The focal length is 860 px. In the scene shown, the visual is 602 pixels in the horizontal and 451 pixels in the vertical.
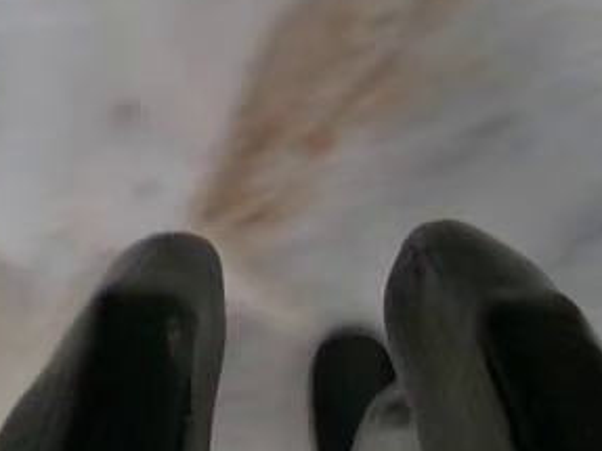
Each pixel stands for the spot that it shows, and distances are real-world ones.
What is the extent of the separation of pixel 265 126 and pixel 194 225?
3.96 inches

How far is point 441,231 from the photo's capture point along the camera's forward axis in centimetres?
10.7

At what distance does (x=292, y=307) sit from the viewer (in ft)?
2.275

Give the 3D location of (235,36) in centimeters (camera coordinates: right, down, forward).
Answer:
(-5.5, -15.7, 70.4)

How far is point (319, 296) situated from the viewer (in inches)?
27.22

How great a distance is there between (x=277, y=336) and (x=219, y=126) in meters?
0.179

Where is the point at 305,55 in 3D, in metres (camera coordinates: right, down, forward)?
(0.003, -0.139, 0.695)

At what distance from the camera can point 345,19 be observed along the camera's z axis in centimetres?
69.3

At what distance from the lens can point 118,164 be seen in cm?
71.1

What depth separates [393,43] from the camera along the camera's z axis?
27.09 inches

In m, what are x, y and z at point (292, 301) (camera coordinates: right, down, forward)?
(-0.008, 0.062, 0.693)

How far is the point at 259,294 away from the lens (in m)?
0.696

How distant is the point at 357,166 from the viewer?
2.260 feet

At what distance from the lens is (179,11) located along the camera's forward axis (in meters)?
0.713
